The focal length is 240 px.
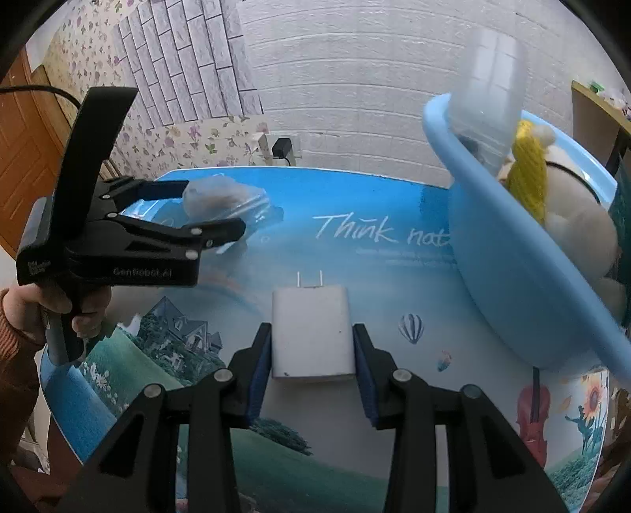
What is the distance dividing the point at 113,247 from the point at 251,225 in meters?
0.115

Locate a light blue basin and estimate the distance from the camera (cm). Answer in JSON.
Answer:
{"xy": [513, 276], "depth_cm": 8.0}

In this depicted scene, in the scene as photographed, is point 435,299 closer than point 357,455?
No

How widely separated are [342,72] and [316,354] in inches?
25.74

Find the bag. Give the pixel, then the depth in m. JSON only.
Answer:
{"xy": [221, 201], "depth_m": 0.166}

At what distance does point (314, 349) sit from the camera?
0.100m

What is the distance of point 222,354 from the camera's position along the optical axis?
13.3 cm

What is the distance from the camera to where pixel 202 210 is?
166 millimetres

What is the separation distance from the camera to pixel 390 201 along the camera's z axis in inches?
7.65

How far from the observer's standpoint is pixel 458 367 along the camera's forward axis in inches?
4.43

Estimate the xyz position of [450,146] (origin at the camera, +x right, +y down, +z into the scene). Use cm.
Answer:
(5.4, -4.7, 7.6)

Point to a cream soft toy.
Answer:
[580,221]

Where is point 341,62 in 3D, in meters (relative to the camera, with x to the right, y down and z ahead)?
(0.072, -0.511, 0.448)

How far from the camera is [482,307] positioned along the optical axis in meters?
0.122

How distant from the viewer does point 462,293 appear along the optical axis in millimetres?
138

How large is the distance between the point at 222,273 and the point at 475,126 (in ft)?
0.597

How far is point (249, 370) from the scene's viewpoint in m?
0.080

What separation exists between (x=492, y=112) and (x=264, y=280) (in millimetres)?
165

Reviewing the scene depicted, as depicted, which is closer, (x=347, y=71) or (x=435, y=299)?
(x=435, y=299)

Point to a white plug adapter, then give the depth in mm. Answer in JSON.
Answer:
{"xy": [312, 332], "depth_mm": 105}

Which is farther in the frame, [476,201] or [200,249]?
[200,249]

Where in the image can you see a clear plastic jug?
(485,99)
